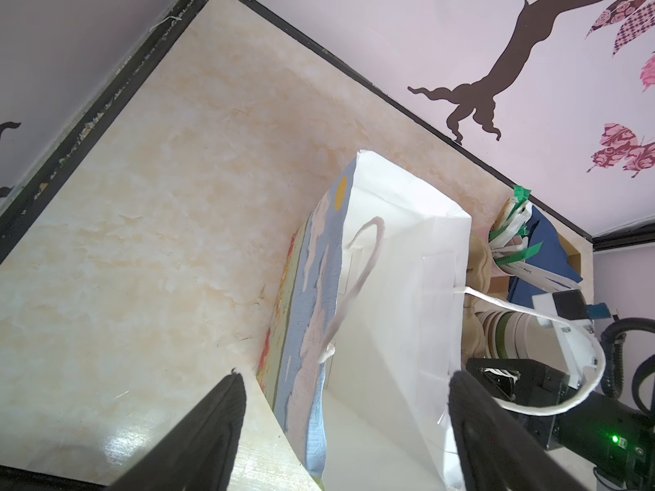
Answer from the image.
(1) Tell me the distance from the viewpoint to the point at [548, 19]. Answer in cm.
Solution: 41.7 centimeters
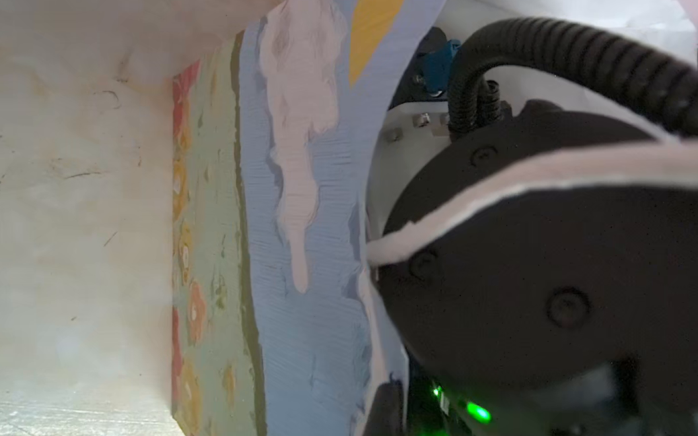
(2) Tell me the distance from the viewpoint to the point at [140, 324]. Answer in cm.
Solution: 30.4 centimeters
